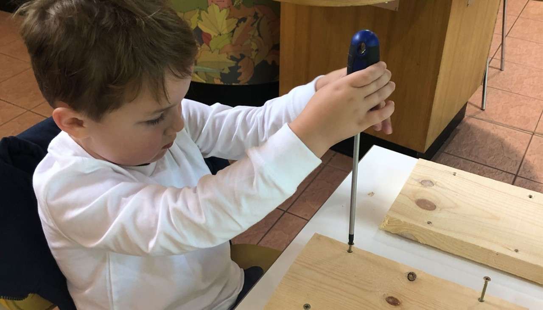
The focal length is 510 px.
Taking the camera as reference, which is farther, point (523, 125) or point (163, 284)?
point (523, 125)

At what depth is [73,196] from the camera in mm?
668

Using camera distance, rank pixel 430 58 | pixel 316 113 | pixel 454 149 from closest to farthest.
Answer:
1. pixel 316 113
2. pixel 430 58
3. pixel 454 149

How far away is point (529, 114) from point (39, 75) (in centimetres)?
223

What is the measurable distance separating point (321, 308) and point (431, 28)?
125cm

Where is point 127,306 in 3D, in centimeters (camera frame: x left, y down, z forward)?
(22, 24, 79)

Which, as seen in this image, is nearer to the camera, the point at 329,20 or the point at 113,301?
the point at 113,301

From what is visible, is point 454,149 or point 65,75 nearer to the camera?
point 65,75

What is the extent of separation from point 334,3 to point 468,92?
1188 mm

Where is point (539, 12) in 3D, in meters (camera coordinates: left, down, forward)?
(-1.73, -0.92, 3.28)

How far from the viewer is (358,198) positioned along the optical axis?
2.79 ft

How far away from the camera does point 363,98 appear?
2.00 feet

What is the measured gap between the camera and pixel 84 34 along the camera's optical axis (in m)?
0.61

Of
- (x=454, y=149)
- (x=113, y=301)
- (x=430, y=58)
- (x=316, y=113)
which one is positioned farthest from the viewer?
(x=454, y=149)

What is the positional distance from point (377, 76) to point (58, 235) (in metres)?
0.50

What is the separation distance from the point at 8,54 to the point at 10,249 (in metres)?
2.62

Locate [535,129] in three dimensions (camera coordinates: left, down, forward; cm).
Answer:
(-117, -11, 224)

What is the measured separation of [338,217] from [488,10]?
147 cm

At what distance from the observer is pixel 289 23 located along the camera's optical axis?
6.33ft

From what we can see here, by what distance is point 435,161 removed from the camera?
2.03 metres

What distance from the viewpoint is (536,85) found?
253 centimetres

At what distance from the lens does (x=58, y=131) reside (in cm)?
85

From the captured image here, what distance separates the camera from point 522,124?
2264 mm
